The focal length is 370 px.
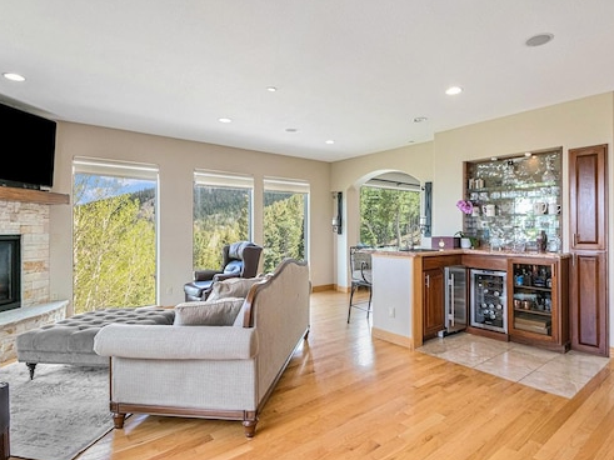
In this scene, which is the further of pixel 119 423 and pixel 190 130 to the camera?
pixel 190 130

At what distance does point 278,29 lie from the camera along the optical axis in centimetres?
252

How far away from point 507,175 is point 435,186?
936mm

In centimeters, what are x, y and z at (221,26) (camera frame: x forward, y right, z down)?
(251, -57, -137)

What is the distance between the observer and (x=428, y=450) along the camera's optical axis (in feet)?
7.15

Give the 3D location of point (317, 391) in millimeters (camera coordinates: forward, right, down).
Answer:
(2981, 85, 1275)

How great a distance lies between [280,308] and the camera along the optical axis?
3056 mm

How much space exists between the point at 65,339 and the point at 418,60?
142 inches

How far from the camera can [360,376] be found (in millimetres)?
3253

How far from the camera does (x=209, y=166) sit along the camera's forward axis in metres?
6.21

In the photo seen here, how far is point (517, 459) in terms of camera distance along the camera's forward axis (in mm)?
2071

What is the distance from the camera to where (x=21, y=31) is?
2658 millimetres

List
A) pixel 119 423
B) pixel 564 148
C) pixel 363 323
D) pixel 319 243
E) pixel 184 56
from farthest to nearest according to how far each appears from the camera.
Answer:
pixel 319 243
pixel 363 323
pixel 564 148
pixel 184 56
pixel 119 423

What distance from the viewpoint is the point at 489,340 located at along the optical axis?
421cm

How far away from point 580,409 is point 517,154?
2884mm

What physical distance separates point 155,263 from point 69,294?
3.67 feet

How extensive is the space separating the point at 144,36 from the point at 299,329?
9.43 ft

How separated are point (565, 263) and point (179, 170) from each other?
531 centimetres

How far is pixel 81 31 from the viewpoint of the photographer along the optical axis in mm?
2627

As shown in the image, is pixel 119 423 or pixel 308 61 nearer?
pixel 119 423

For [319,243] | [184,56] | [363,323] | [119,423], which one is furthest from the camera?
[319,243]

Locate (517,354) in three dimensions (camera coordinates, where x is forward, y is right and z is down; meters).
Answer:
(3.74, 2.15, 1.27)

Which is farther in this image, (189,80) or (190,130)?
(190,130)
